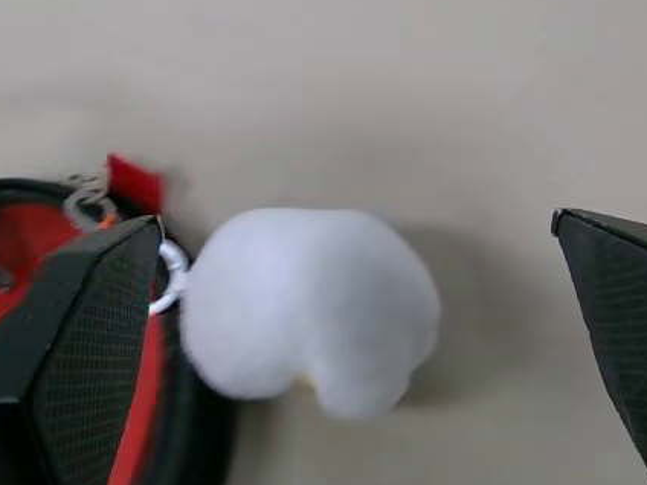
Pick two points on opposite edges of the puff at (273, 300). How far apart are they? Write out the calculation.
Real size ≈ 6.1 cm
Edges: (182, 283), (438, 332)
Size in the image = √((438 − 182)² + (332 − 283)²) = 261 px
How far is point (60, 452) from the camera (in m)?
0.06
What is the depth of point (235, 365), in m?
0.13
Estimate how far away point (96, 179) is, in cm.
19.8
